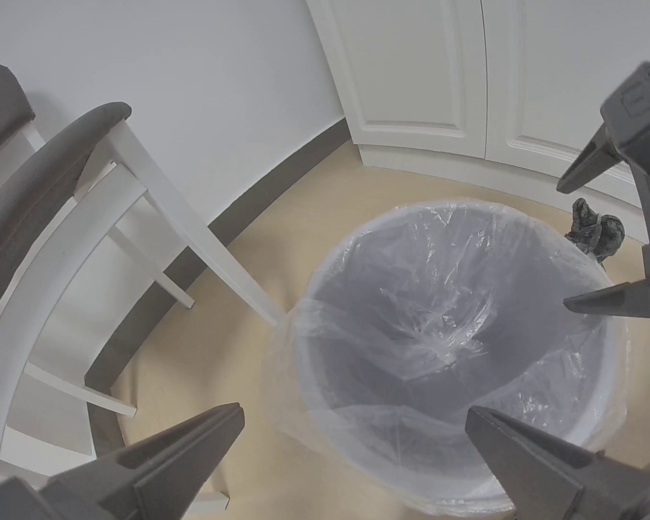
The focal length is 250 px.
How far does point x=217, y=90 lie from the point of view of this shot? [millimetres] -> 596 millimetres.
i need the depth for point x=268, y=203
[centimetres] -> 83.9 centimetres.
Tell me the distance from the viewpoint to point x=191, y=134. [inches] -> 23.5 inches.
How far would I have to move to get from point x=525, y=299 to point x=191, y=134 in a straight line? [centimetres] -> 77.9 centimetres.
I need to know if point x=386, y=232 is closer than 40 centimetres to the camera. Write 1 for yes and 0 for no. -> 1
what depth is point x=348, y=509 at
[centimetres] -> 23.3 centimetres.
